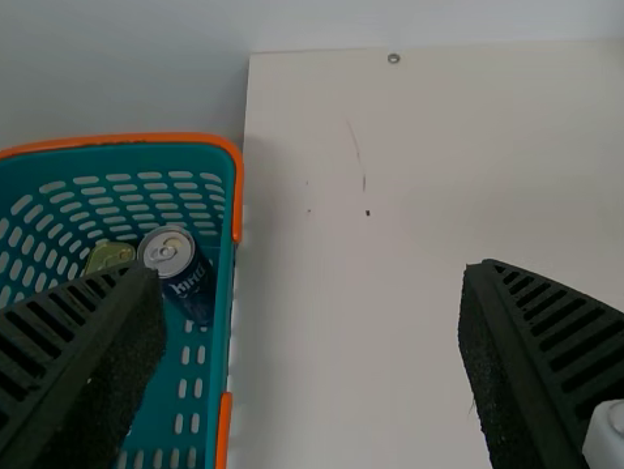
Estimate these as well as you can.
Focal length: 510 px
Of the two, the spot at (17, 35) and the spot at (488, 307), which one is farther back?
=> The spot at (17, 35).
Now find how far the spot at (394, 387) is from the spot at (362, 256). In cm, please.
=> Estimated: 12.2cm.
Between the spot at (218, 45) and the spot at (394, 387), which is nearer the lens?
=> The nearer one is the spot at (394, 387).
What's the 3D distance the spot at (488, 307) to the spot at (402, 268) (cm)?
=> Best guess: 37.5cm.
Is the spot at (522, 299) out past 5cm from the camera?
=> yes
